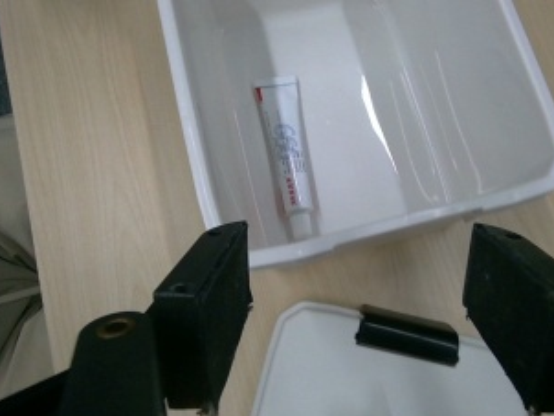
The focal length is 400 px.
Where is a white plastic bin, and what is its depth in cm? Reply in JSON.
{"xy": [439, 145], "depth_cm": 33.0}
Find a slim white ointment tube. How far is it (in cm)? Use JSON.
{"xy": [277, 94], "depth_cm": 32.6}
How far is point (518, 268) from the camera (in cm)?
7.9
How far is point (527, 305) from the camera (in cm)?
7.5
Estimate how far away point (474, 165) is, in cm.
32.4
